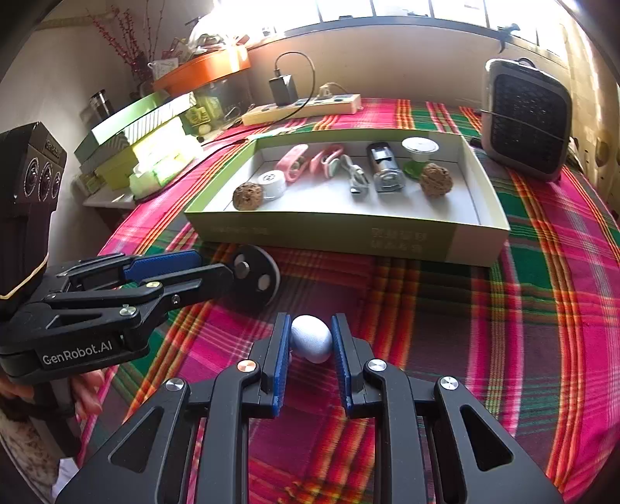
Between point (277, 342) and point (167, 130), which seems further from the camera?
point (167, 130)

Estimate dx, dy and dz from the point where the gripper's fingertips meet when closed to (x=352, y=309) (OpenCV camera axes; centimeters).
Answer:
(2.5, -0.8, 0.7)

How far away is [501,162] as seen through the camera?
19.5 cm

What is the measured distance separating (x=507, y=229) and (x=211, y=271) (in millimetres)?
168

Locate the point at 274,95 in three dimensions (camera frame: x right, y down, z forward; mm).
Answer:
(-71, -343, 408)

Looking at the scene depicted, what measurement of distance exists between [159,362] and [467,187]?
294mm

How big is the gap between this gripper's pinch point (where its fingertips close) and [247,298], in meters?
0.043

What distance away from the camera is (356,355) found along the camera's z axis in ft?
0.276

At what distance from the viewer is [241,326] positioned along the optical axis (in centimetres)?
14.4

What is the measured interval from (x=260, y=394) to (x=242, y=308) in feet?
0.290

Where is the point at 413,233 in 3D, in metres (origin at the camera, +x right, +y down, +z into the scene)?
(0.060, -0.015, 0.128)

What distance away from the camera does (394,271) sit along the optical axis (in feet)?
0.475

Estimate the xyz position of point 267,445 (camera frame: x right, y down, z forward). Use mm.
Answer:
(-21, 94, 93)

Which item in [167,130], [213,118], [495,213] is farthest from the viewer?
[213,118]

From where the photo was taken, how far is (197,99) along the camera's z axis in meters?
0.468

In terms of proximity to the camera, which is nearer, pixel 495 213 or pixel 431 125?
pixel 495 213

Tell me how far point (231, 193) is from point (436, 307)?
21.6 cm

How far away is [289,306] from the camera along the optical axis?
5.78 inches

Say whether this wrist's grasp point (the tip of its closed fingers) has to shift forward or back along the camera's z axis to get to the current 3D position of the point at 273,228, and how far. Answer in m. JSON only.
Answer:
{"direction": "forward", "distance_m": 0.032}

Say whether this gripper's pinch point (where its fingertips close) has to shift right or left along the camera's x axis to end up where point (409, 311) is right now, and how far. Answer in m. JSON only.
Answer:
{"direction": "right", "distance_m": 0.057}

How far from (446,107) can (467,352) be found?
487 mm

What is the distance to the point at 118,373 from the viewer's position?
132 mm

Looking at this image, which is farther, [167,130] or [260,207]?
[167,130]

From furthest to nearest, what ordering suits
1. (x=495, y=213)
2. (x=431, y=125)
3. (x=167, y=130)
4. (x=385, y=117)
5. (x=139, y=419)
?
(x=167, y=130) → (x=385, y=117) → (x=431, y=125) → (x=495, y=213) → (x=139, y=419)

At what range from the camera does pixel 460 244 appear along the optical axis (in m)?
0.122

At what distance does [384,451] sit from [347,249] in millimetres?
126

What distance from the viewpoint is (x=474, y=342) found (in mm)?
103
